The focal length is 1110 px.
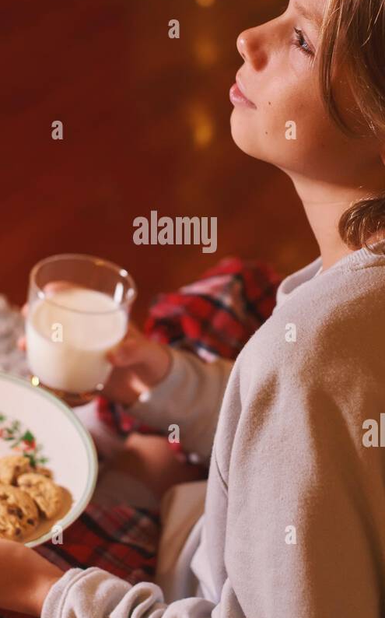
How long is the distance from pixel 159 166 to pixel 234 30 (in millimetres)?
626

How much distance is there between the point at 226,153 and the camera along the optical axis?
7.91ft

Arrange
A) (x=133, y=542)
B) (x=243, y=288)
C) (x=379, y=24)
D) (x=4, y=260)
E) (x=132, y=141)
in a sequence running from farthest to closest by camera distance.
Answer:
(x=132, y=141), (x=4, y=260), (x=243, y=288), (x=133, y=542), (x=379, y=24)

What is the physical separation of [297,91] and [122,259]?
117 centimetres

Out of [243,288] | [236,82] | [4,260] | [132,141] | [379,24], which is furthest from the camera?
[132,141]

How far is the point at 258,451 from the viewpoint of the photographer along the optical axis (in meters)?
0.89

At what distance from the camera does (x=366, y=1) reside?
34.2 inches

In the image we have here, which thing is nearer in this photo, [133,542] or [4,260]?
[133,542]

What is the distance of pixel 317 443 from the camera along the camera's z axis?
0.85m

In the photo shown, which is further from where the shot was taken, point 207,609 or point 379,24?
point 207,609

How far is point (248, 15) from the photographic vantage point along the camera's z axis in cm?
282

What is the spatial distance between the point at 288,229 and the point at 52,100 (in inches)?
25.1

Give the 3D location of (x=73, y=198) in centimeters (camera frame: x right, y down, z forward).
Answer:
(-24, -22, 220)

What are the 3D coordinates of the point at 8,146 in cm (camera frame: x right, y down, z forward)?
(-38, -34, 232)

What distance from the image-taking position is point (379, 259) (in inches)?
34.8

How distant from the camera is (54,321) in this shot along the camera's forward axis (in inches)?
51.7

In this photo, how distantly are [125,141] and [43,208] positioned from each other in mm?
313

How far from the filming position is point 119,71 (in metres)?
2.60

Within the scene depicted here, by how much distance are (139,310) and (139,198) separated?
36 cm

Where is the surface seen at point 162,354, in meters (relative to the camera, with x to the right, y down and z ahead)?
(-0.04, 0.06, 1.36)

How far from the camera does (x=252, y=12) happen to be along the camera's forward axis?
9.27 feet

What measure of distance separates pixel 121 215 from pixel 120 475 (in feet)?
2.96

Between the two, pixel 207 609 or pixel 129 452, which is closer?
pixel 207 609
